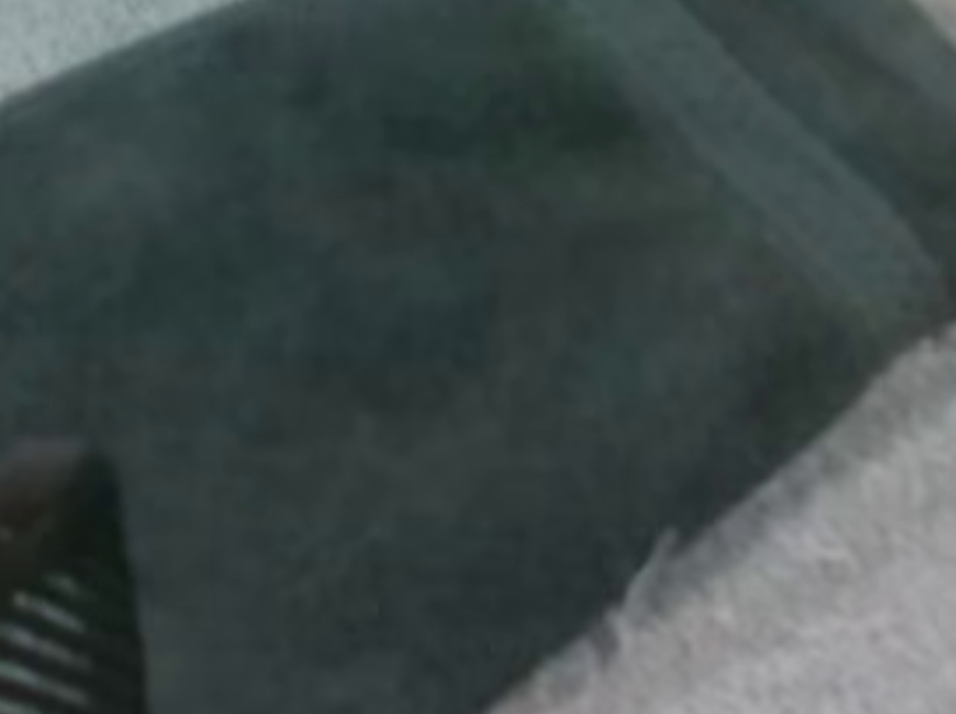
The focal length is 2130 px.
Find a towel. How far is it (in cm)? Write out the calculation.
Location: (439, 271)
Opposite edges: (167, 36), (479, 705)
Size in the image = sqrt((479 - 167)**2 + (705 - 36)**2) = 738 px
Actual size ~ 13.0 cm
Depth = focal length * actual size / size in the image = 2130 * 13.0 / 738 = 37.5 cm
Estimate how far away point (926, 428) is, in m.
0.39
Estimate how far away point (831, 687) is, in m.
0.36
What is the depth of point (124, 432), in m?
0.34
